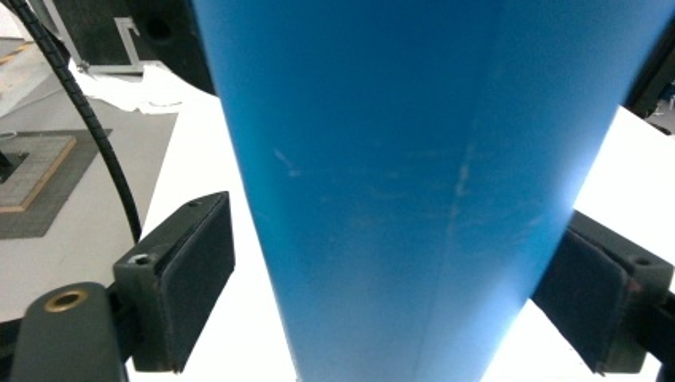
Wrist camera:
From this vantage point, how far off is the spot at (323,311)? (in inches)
~2.6 inches
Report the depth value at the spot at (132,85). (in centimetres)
~170.7 centimetres
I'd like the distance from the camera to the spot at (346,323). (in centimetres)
~6.6 centimetres
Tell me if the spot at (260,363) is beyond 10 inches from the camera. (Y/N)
N
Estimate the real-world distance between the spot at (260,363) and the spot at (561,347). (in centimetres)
~18.4 centimetres
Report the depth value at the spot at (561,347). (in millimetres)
~213 millimetres
